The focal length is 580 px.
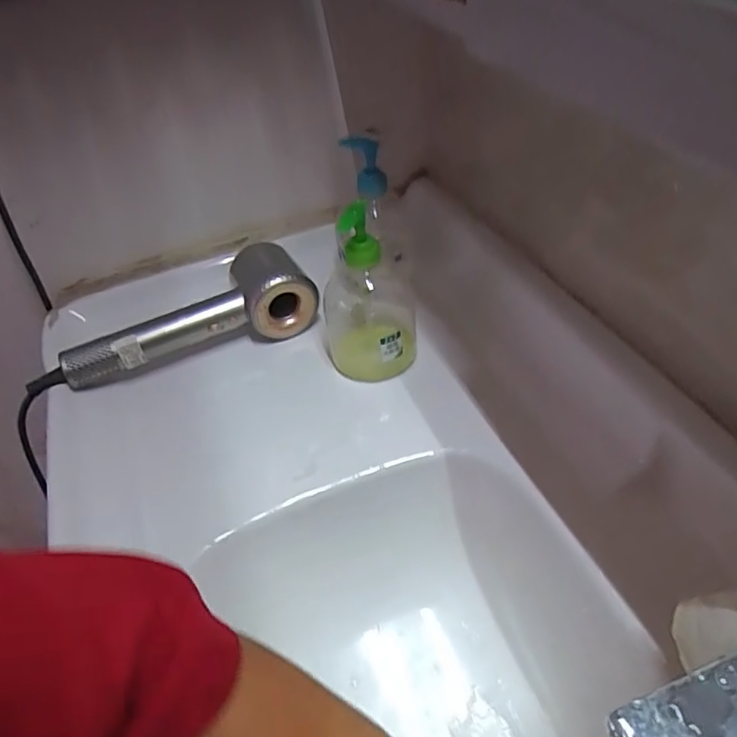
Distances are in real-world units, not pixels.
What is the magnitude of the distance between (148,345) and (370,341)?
0.737 feet

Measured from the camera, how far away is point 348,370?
559 mm

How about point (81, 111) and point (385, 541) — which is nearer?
point (385, 541)

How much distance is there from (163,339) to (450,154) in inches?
15.51

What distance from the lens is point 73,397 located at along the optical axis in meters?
0.58

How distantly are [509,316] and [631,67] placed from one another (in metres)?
0.26

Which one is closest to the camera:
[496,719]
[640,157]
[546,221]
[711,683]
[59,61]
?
[711,683]

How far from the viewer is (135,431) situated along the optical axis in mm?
625

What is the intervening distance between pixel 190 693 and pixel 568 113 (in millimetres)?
603

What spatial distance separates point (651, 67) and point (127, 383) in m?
0.60

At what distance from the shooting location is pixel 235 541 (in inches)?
18.79

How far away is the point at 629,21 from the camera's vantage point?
503 mm

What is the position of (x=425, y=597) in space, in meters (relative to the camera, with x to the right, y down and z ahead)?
(0.047, 0.190, 0.484)

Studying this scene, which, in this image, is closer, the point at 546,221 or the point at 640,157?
the point at 640,157

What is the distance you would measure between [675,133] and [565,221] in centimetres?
16.1

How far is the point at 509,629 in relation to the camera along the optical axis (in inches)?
18.22

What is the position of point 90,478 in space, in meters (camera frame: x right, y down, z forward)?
(-0.301, 0.119, 0.631)

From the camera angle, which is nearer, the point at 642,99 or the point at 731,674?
the point at 731,674

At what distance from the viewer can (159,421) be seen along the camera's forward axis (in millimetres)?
629

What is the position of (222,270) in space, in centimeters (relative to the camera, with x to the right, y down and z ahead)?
(-17.2, -11.6, 68.3)

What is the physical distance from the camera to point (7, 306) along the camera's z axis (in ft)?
2.12

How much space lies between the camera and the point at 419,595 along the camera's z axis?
485 millimetres

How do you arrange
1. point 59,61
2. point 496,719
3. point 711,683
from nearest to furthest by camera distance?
point 711,683
point 496,719
point 59,61
